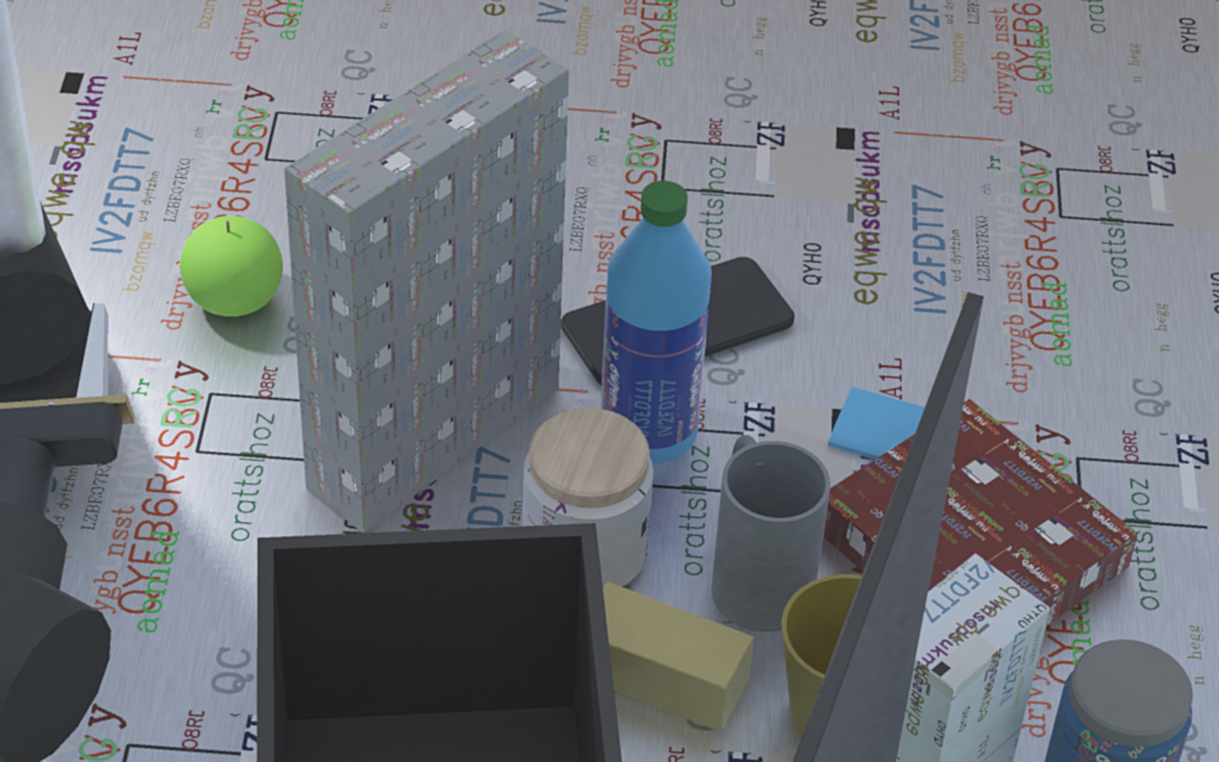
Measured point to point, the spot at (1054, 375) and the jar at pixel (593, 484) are forty-one centimetres apart.
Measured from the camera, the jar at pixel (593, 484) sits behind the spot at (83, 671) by thirty-two centimetres.
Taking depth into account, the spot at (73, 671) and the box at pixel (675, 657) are forty-four centimetres apart.
